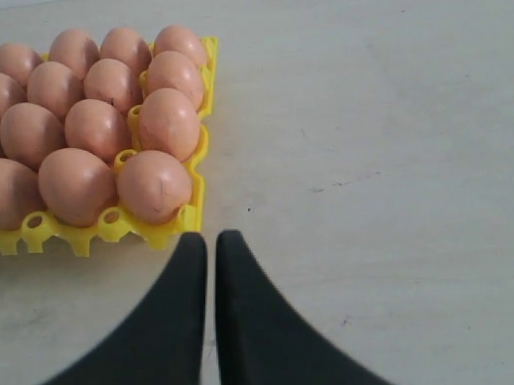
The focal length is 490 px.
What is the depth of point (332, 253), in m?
0.298
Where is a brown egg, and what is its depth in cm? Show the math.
Pixel: (155, 186)
Edge pixels: (127, 159), (178, 210)
Apparent size = √((178 − 127)² + (210 − 159)²) = 72 px
Real size ≈ 4.4 cm
Distance from the camera = focal length × real size ÷ apparent size = 490 × 4.4 ÷ 72 = 29.9 cm
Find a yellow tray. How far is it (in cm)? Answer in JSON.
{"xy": [162, 232], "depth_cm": 29.1}
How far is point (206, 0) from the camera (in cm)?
58.9
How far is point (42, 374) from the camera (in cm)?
26.7
